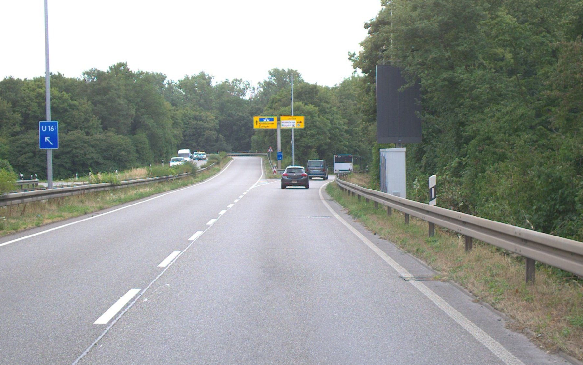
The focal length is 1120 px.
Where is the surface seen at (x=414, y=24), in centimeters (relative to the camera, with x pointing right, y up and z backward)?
(422, 536, -3816)

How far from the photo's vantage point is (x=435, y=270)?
52.7 ft

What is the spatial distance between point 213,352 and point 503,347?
2407 mm

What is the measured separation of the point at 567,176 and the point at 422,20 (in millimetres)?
13843

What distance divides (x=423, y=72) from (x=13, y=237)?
2129 centimetres

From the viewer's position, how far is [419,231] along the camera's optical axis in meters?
22.1

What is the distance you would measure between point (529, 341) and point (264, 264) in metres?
7.55

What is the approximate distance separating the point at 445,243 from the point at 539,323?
8914 mm

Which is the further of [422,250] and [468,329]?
[422,250]

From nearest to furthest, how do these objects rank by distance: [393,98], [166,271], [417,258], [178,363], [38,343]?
[178,363]
[38,343]
[166,271]
[417,258]
[393,98]

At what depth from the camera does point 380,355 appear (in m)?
8.89

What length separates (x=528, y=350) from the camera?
30.1 feet

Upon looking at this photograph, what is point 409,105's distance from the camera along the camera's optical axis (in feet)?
139

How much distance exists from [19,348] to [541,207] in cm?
1930

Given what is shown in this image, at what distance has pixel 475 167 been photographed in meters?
38.6

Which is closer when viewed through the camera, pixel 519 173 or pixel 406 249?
pixel 406 249

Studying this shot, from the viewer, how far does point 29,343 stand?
9236 millimetres

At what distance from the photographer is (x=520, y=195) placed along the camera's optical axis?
87.2 ft

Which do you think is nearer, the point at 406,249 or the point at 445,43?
the point at 406,249

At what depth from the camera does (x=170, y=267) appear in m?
16.3

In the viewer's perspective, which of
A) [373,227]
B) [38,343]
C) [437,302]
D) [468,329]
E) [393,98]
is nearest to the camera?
[38,343]

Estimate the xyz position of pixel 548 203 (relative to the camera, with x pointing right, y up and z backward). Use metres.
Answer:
(5.92, -0.47, -25.70)

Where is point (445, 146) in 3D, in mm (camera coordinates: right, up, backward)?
(6498, 1514, -47090)
